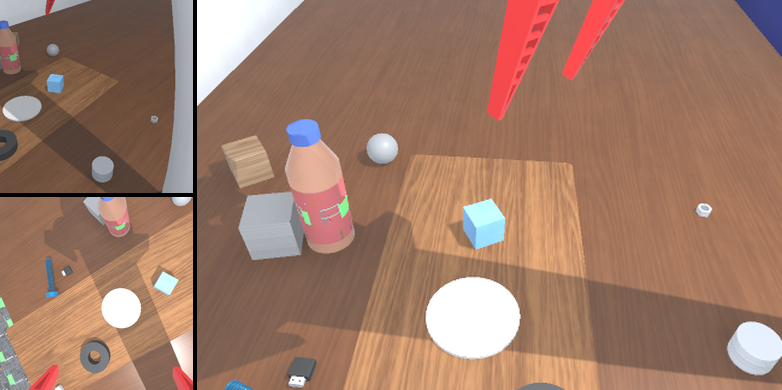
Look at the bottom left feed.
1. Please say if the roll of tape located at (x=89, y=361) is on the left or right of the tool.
left
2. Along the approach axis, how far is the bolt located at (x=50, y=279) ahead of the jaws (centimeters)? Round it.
Estimated 28cm.
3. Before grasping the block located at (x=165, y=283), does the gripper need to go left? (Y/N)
N.
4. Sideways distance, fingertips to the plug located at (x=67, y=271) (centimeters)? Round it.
It's 13cm left.
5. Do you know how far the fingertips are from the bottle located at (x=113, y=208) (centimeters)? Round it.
About 26cm from the bottle located at (x=113, y=208).
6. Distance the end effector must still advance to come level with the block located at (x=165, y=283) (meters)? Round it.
Roughly 0.22m.
